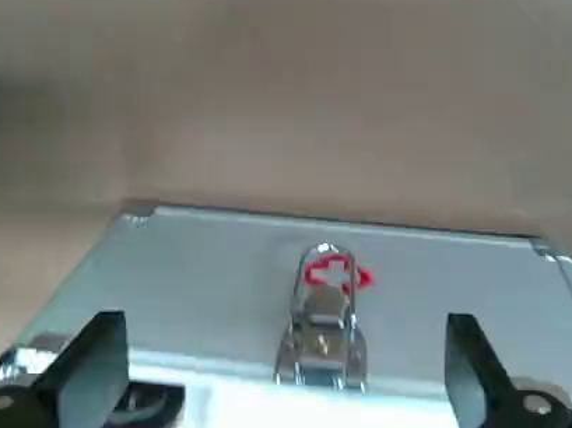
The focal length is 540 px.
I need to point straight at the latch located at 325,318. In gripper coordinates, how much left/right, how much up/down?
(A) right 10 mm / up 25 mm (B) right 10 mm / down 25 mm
(B)

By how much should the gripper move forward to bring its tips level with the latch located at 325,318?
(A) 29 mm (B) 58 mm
(B)

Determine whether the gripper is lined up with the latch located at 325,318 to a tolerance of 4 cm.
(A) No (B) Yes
(B)

